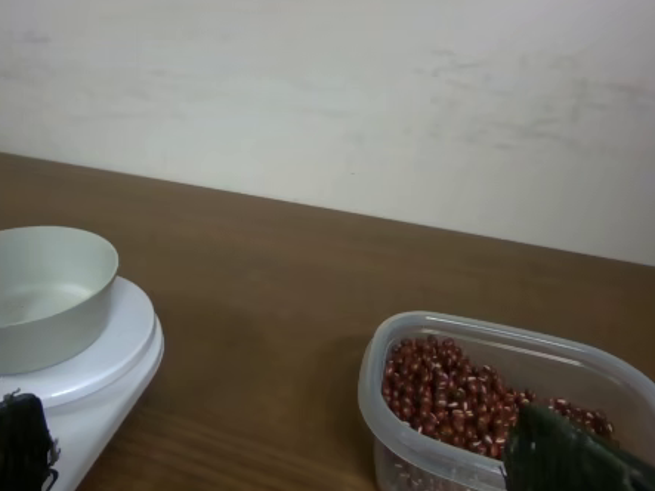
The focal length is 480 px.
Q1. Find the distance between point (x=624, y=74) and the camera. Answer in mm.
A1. It's about 510 mm away.

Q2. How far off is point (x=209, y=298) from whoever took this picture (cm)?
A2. About 43.2 cm.

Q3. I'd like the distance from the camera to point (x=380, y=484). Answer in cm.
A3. It's about 27.7 cm away.

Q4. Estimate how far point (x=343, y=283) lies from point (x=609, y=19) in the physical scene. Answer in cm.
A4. Close to 36.6 cm.

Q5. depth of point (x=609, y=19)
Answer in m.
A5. 0.492 m from the camera.

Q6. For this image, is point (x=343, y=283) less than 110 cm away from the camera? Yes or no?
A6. yes

